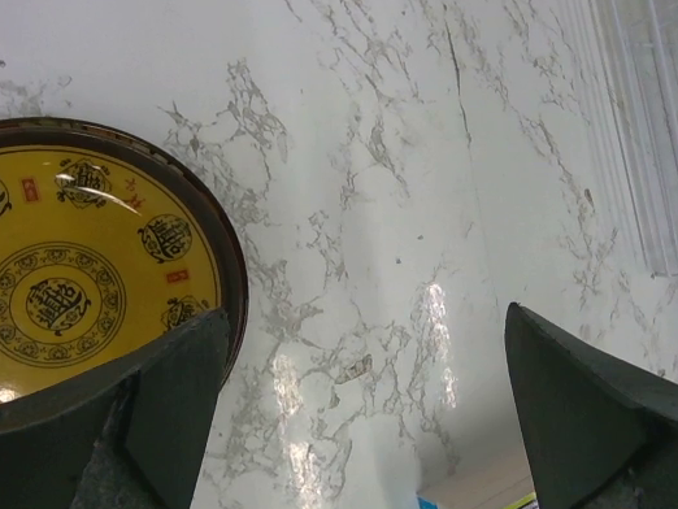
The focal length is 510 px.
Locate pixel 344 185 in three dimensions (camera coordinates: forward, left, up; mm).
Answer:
(305, -4, 41)

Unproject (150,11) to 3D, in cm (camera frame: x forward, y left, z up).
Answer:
(27.1, 9.8, 12.7)

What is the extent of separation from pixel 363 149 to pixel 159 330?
15.7 cm

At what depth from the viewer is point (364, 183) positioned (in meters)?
0.31

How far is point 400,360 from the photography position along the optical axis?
308 mm

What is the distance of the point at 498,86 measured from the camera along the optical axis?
364 mm

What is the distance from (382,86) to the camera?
32.4 centimetres

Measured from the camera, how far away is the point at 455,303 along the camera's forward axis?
12.92 inches

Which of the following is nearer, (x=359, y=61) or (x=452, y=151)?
(x=359, y=61)

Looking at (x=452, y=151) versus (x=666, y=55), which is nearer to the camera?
(x=452, y=151)

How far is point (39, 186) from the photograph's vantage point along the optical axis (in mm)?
229

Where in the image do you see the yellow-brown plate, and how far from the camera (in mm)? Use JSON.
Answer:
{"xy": [65, 282], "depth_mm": 232}

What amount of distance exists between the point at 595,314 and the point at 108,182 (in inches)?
13.54

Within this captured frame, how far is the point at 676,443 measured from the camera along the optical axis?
6.3 cm

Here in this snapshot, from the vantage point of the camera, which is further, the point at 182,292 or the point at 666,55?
the point at 666,55

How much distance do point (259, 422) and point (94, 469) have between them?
0.20m

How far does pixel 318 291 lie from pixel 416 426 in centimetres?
10.3

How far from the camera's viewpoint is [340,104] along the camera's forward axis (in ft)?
1.02
